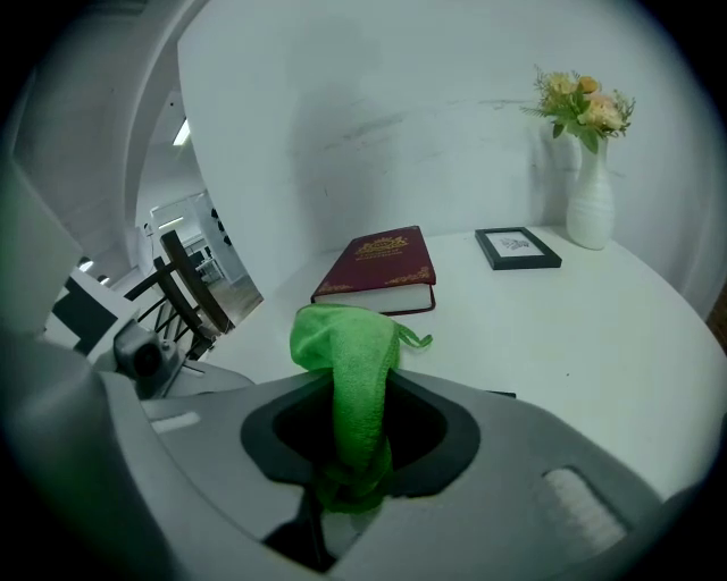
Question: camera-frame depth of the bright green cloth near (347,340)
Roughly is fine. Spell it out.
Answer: Four inches

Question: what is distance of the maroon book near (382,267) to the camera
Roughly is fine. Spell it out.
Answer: Nine inches

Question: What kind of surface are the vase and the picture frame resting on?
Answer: They are resting on a plain white tabletop.

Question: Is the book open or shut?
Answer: Shut, lying flat

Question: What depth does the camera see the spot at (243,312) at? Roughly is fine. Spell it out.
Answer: Eighty-nine inches

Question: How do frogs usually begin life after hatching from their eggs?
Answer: Most frogs begin life as tadpoles that swim in water.

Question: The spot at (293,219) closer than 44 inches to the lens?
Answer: Yes

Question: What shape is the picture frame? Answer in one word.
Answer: Rectangular

